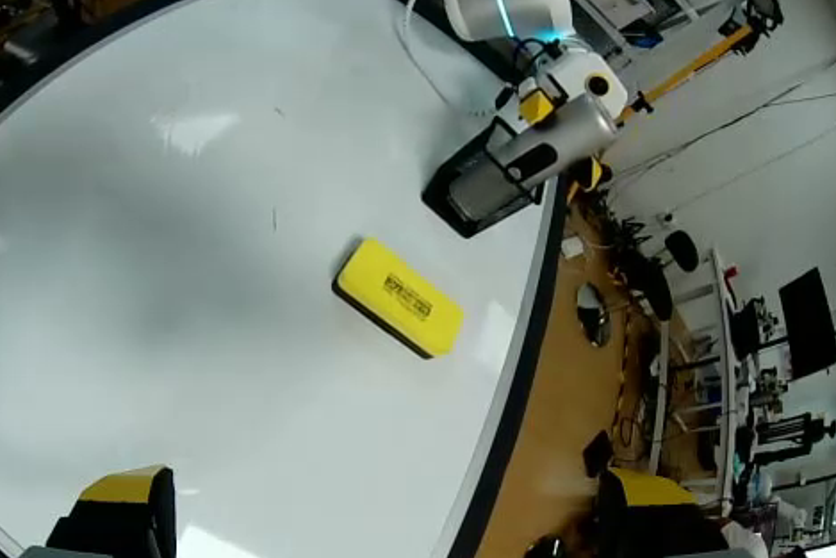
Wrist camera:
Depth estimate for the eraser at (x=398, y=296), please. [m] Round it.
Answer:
0.30 m
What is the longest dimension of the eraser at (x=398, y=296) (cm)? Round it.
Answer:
11 cm
